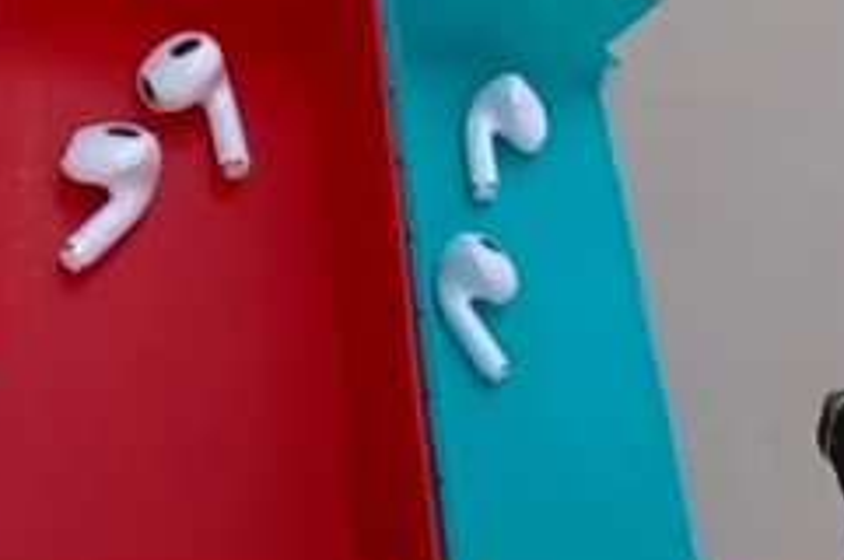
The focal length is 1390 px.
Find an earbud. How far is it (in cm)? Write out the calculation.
Position in the image: (180, 78)
Edges: (155, 47), (244, 131)
Span in the image = sqrt((244 - 155)**2 + (131 - 47)**2) = 122 px
True span ~ 2.5 cm
Depth = focal length * true span / span in the image = 1390 * 2.5 / 122 = 28.5 cm
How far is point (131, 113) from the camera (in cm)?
28.8
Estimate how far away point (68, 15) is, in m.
0.293
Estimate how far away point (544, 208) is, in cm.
32.2
